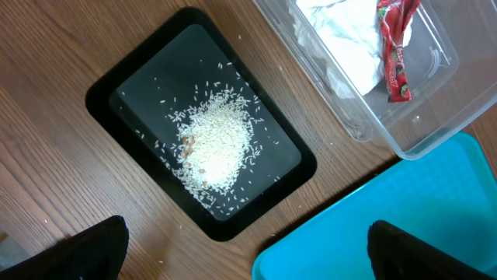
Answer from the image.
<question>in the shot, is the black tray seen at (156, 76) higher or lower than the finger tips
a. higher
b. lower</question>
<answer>a</answer>
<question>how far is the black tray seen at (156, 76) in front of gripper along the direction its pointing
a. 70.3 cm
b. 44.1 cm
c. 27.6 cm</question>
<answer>c</answer>
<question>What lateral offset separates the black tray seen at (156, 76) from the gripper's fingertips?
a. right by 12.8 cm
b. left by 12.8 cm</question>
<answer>b</answer>
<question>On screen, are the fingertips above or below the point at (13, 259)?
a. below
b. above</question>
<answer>b</answer>
